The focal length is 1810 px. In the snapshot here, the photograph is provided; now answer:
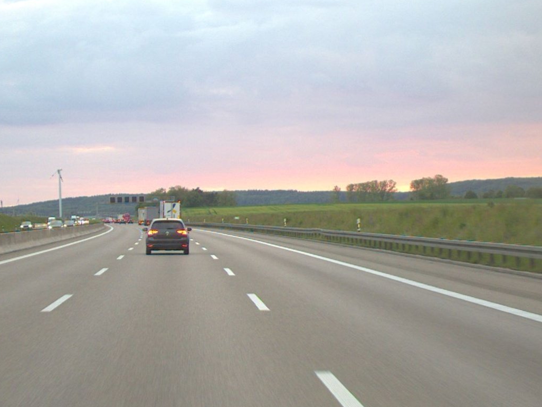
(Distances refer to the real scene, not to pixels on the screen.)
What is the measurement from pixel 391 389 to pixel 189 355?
3927 mm

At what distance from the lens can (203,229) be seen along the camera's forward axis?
69628mm

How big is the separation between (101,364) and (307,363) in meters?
2.03

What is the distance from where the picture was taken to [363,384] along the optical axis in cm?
1582

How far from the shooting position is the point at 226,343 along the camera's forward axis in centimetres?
2047

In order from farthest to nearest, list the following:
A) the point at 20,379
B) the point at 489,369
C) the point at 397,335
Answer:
1. the point at 397,335
2. the point at 489,369
3. the point at 20,379

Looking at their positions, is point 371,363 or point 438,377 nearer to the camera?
point 438,377

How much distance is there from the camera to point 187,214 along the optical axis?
69848 mm

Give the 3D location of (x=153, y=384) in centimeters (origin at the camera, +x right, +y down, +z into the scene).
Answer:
(-102, 156, 1570)

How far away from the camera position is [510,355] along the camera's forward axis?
61.6 ft

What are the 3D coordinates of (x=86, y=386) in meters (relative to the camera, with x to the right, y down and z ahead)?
(-1.59, 1.56, 15.50)

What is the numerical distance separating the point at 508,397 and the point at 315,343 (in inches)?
231

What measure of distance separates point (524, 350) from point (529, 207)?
45.3 meters

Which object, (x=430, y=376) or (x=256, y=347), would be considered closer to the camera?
(x=430, y=376)

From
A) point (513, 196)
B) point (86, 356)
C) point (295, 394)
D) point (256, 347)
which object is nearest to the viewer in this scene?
point (295, 394)

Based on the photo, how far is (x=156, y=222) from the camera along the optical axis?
6982cm

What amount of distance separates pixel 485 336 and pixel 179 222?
158ft

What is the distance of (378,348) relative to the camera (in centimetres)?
1968

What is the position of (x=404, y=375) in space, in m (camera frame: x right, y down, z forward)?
(1.23, 1.57, 16.65)

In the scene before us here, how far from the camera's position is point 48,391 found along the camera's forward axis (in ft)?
49.3

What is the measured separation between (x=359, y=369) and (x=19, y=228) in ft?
188

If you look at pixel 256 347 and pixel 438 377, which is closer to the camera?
pixel 438 377

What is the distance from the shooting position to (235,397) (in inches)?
572
